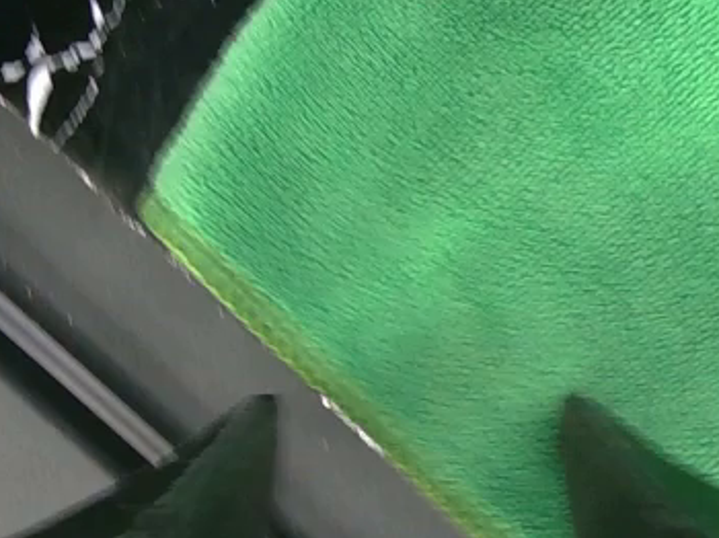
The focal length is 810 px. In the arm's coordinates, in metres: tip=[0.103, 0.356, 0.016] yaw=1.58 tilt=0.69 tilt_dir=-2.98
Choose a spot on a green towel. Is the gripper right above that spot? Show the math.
Green towel: pixel (660, 113)
Spot straight below the gripper: (415, 417)
Error right in the picture ≈ 0.041 m
Error up in the picture ≈ 0.054 m
Picture right, in the arm's axes = (cos(yaw), sin(yaw)) = (cos(1.58), sin(1.58)) = (-0.009, 1.000)
Picture up, in the arm's axes = (-sin(yaw), cos(yaw)) = (-1.000, -0.009)
Move = error right × picture right + error up × picture up = 0.041 × (-0.009, 1.000) + 0.054 × (-1.000, -0.009) = (-0.054, 0.041) m
New position = tip + move = (0.103, 0.356) + (-0.054, 0.041) = (0.049, 0.397) m
Length of the move = √((-0.054)² + 0.041²) = 0.068 m
Lined up (within 0.02 m)? 0.068 ≥ 0.02, so no
